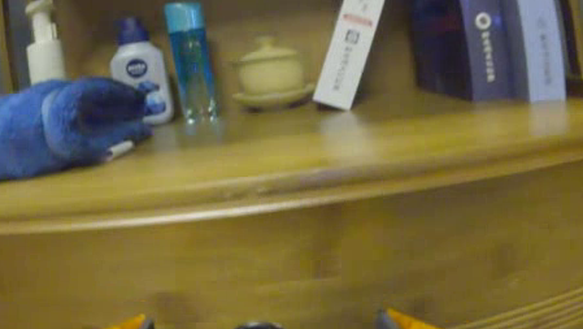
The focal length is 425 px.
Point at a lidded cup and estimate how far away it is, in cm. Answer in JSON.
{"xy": [271, 72], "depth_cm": 39.8}
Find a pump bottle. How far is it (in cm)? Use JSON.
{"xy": [43, 44], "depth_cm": 39.3}
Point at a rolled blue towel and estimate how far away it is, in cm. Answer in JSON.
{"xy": [18, 131], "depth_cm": 22.0}
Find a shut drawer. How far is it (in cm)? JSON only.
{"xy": [336, 263], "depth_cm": 17.1}
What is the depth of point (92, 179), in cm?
21.4
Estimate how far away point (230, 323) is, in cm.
17.9
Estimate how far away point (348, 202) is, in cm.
16.4
